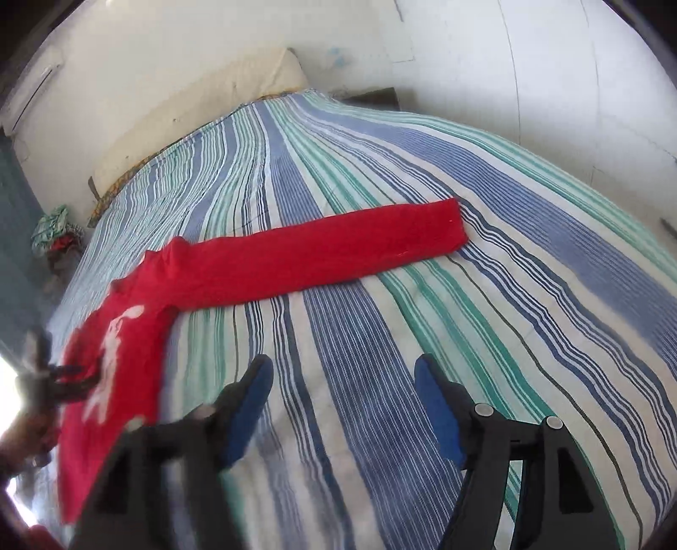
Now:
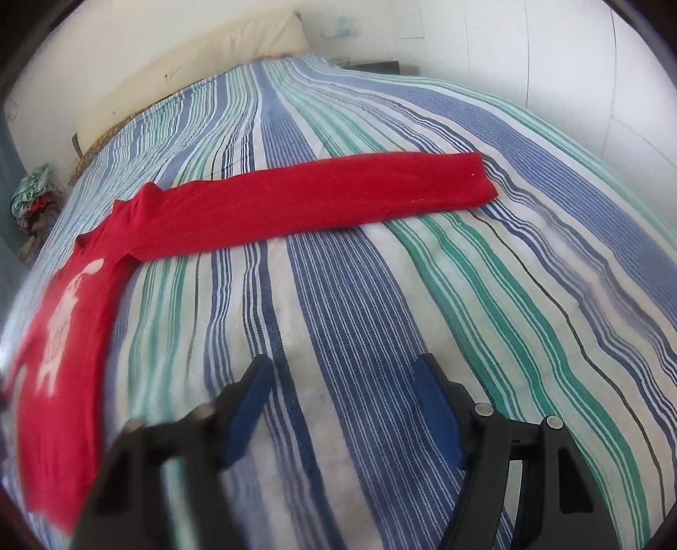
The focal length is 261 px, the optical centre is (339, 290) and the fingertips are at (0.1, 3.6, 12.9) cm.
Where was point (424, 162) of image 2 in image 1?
[410, 215]
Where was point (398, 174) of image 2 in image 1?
[388, 229]
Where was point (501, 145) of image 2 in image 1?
[477, 185]
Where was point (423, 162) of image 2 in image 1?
[409, 214]
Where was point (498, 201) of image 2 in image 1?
[471, 242]
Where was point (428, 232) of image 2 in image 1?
[410, 280]
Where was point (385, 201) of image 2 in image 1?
[377, 255]
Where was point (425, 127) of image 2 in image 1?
[411, 176]
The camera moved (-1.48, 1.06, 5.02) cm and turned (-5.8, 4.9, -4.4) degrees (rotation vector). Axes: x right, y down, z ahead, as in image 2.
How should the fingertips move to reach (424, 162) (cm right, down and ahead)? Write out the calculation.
Same point in image 1: (410, 215)
Lens distortion: too large to triangulate
Estimated depth ≈ 17.6 cm
Right of the camera ≈ 6.5 cm
Down from the camera ≈ -9.8 cm
From the fingertips = (right, down, depth) − fingertips = (6.5, -9.8, 17.6) − (0.1, 3.6, 12.9) = (6.4, -13.4, 4.7) cm
Between the fingers? no
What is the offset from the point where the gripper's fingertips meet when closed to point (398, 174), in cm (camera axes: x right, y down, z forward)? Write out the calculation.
Same point in image 1: (388, 229)
Lens distortion: too large to triangulate
Estimated depth ≈ 17.6 cm
Right of the camera ≈ 4.3 cm
Down from the camera ≈ -8.5 cm
From the fingertips = (right, down, depth) − fingertips = (4.3, -8.5, 17.6) − (0.1, 3.6, 12.9) = (4.2, -12.1, 4.7) cm
Between the fingers? no
